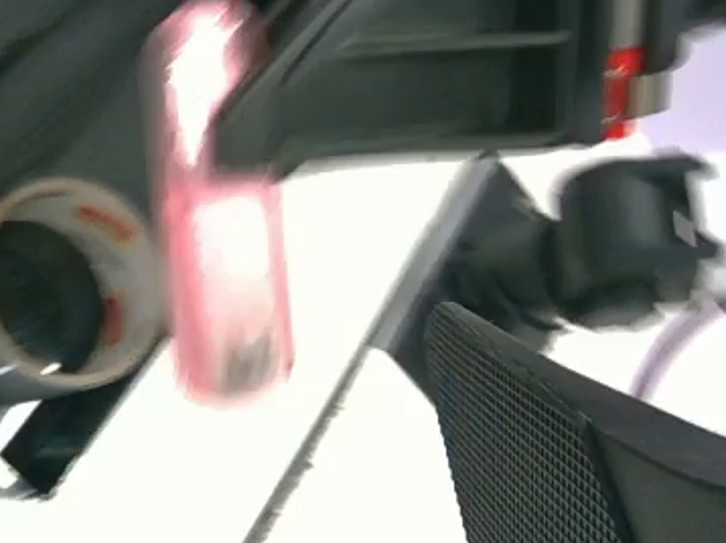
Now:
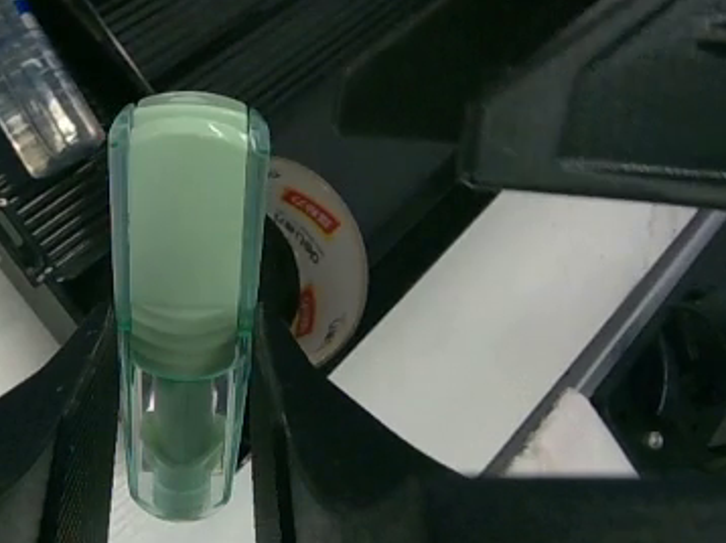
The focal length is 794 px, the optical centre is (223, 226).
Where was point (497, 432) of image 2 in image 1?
[312, 399]
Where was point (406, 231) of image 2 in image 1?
hidden
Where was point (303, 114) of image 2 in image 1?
[89, 130]
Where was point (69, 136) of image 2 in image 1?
out of view
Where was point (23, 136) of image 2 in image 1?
out of view
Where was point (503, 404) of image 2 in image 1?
[314, 372]
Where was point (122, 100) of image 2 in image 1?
out of view
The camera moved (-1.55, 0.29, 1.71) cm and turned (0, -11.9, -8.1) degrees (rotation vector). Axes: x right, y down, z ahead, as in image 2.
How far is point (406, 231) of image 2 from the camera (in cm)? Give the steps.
Match in image 1: hidden, so can't triangulate
Depth ≈ 38.8 cm
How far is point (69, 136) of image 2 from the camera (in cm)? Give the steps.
Match in image 1: out of view, so can't triangulate
Depth ≈ 29.2 cm
